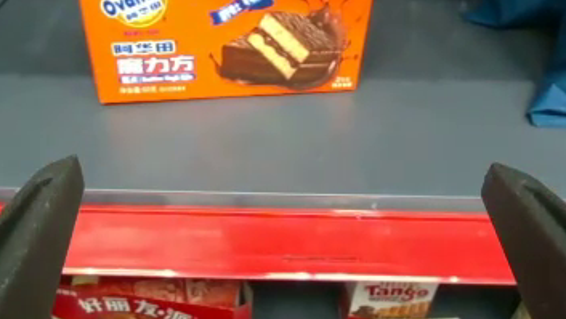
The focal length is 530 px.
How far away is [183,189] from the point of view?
295 millimetres

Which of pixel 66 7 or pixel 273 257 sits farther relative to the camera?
pixel 66 7

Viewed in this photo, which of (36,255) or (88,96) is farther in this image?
(88,96)

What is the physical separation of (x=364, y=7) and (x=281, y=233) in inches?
6.45

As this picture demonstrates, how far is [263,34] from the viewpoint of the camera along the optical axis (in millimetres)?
350

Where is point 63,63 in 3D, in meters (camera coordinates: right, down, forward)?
(-0.167, -0.073, 0.395)

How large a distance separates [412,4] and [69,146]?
0.347 metres

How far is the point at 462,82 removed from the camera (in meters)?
0.405

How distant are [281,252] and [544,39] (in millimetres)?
316

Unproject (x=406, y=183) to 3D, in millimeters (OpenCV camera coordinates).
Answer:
(71, 14, 311)

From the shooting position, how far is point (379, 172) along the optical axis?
1.045 feet

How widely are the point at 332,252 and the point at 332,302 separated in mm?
457

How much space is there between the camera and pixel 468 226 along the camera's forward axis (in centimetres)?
29.0

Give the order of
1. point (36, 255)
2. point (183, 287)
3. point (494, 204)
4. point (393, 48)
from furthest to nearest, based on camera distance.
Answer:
point (183, 287), point (393, 48), point (494, 204), point (36, 255)

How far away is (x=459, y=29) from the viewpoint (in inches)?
18.62

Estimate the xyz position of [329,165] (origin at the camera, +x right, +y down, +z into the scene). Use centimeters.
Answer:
(2.8, 0.4, 32.2)

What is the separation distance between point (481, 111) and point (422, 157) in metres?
0.073

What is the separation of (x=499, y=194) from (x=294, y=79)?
26.9cm

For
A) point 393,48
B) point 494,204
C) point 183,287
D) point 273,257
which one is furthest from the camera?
point 183,287

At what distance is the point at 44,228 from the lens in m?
0.096

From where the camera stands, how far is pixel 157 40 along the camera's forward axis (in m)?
0.332

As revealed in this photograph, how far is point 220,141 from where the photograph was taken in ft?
1.096

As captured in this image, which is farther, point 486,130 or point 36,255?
point 486,130
